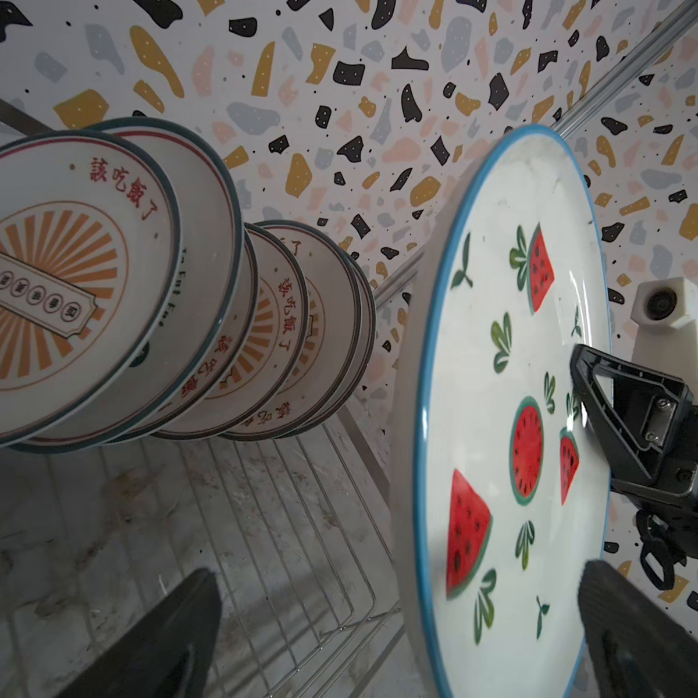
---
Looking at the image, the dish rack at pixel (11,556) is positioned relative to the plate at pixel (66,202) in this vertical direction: down.
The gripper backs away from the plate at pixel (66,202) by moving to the right.
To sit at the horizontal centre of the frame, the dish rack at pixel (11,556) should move right.
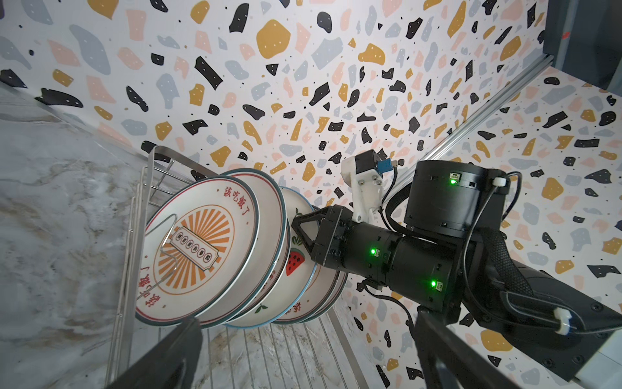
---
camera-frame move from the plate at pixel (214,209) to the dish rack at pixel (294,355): 0.103 meters to the right, 0.258 meters down and 0.111 meters forward
